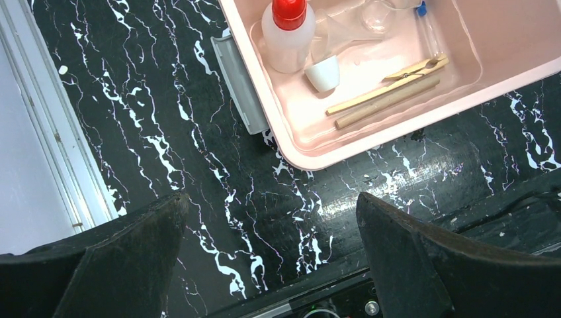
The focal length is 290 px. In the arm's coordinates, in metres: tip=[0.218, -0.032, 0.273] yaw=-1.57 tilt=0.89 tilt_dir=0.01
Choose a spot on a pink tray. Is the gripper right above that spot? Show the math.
Pink tray: pixel (499, 39)
Spot straight below the gripper: (275, 175)
Gap right in the picture ~ 0.250 m
Gap up in the picture ~ 0.157 m
Picture right, in the arm's axes = (cos(yaw), sin(yaw)) = (cos(-1.57), sin(-1.57)) = (0.001, -1.000)
Picture up, in the arm's axes = (-sin(yaw), cos(yaw)) = (1.000, 0.001)
Move = gap right * picture right + gap up * picture up = 0.250 * (0.001, -1.000) + 0.157 * (1.000, 0.001) = (0.157, -0.250) m
Goal = tip + move = (0.218, -0.032) + (0.157, -0.250) = (0.375, -0.282) m
Length of the move = sqrt(0.157**2 + (-0.250)**2) = 0.295 m
Lined up (within 0.02 m)? 0.295 >= 0.02, so no
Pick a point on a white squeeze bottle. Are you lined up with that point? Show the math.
White squeeze bottle: pixel (289, 16)
Spot straight below the gripper: (275, 175)
Gap right in the picture ~ 0.014 m
Gap up in the picture ~ 0.157 m
Picture right, in the arm's axes = (cos(yaw), sin(yaw)) = (cos(-1.57), sin(-1.57)) = (0.001, -1.000)
Picture up, in the arm's axes = (-sin(yaw), cos(yaw)) = (1.000, 0.001)
Move = gap right * picture right + gap up * picture up = 0.014 * (0.001, -1.000) + 0.157 * (1.000, 0.001) = (0.157, -0.014) m
Goal = tip + move = (0.218, -0.032) + (0.157, -0.014) = (0.375, -0.046) m
Length of the move = sqrt(0.157**2 + (-0.014)**2) = 0.158 m
Lined up (within 0.02 m)? 0.158 >= 0.02, so no
